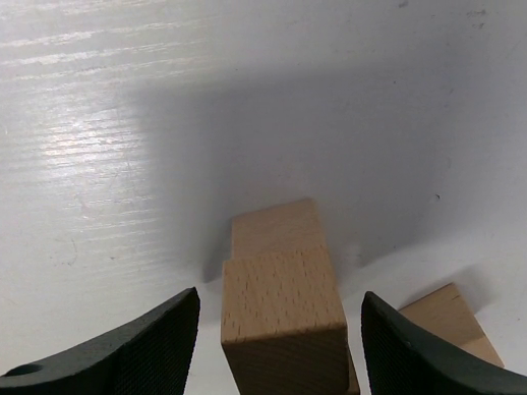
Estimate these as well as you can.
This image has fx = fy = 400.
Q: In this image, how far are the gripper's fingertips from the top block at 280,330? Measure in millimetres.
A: 59
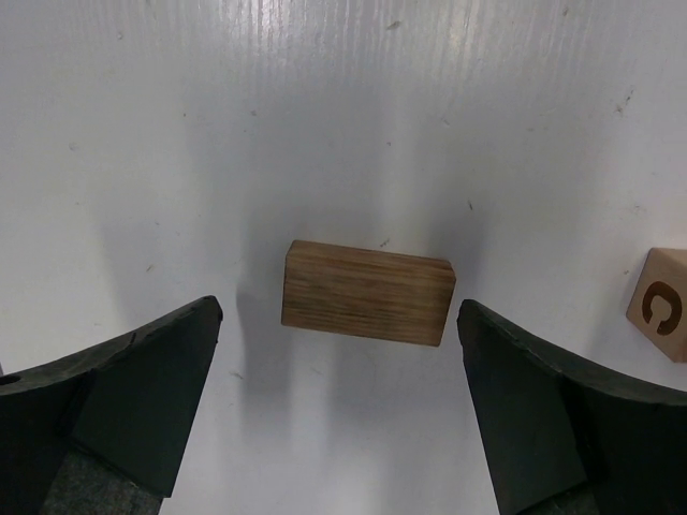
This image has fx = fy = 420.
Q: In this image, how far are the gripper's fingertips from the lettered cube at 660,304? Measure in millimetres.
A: 112
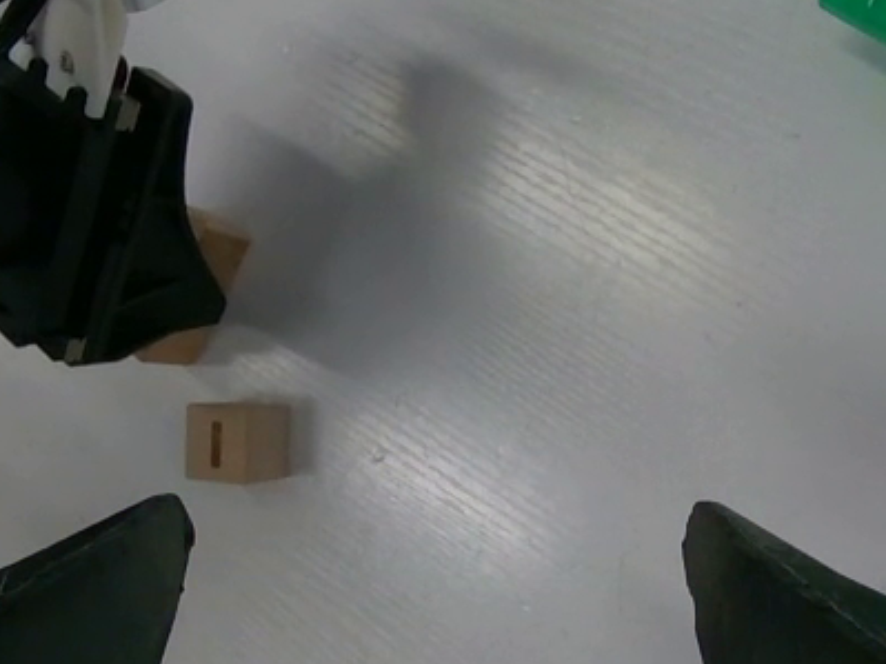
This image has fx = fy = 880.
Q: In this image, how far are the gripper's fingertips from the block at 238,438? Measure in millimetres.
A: 205
